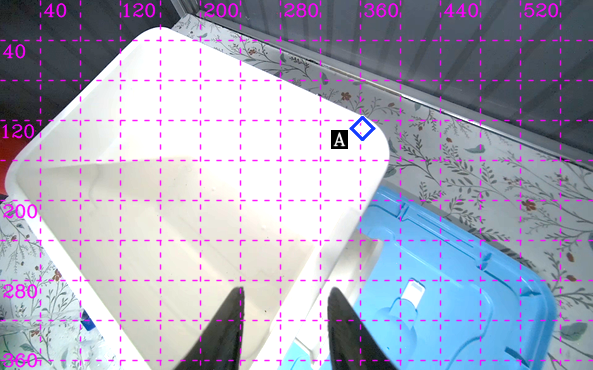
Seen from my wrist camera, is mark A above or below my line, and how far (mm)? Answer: 47 up
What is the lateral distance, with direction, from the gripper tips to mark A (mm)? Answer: 63 to the right
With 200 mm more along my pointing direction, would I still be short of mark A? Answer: Nope
